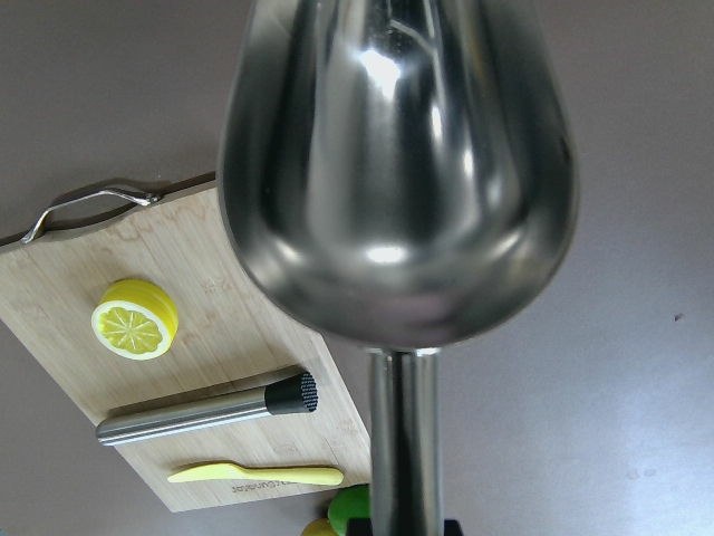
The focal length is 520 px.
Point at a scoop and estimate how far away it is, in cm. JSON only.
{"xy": [397, 175], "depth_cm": 12.2}
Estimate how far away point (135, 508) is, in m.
0.580
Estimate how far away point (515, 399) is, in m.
0.450
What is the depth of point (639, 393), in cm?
43.8
